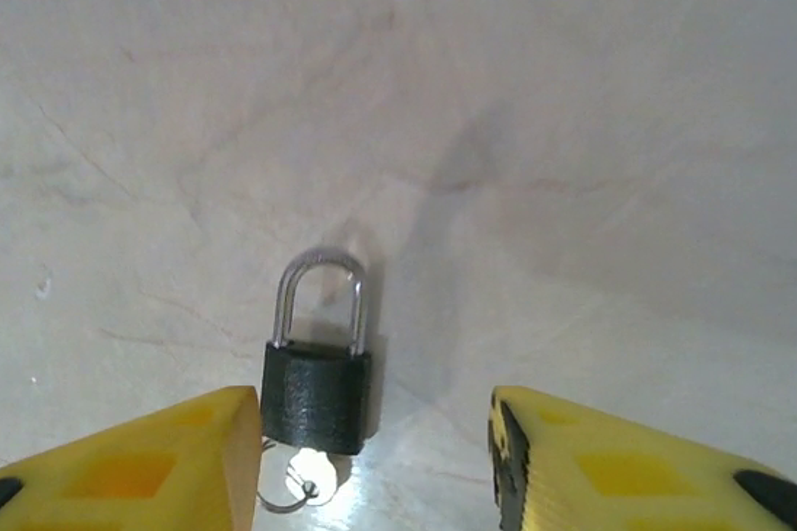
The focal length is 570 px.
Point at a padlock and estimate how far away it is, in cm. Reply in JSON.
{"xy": [317, 396], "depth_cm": 16.3}
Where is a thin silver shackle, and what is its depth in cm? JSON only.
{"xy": [320, 294], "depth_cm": 17.6}
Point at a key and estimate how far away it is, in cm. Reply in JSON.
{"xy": [306, 479], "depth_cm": 17.4}
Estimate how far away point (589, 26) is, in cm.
15.3
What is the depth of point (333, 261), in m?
0.175
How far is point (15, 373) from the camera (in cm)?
21.6
